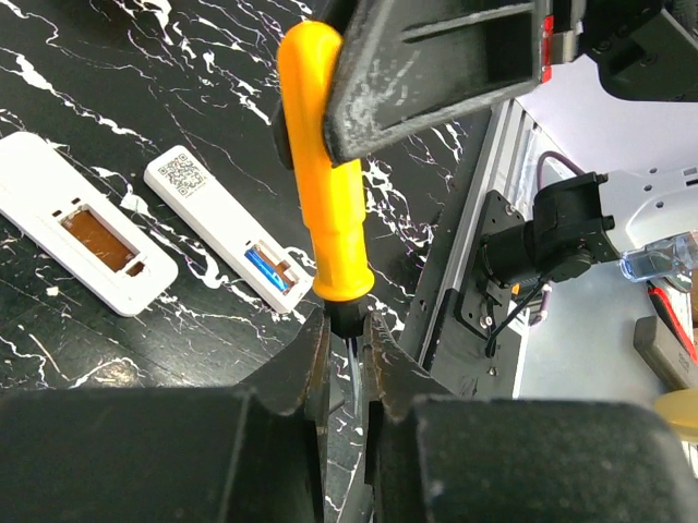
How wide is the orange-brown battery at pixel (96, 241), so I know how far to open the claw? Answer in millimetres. roughly 17 millimetres
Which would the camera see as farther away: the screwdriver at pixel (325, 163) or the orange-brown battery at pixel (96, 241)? the orange-brown battery
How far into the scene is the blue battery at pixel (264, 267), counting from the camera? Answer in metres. roughly 0.331 metres
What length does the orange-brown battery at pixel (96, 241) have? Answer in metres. roughly 0.044 metres
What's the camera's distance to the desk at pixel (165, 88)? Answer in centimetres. roughly 34.5 centimetres
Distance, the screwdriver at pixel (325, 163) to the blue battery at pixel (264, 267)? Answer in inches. roughly 9.2 inches
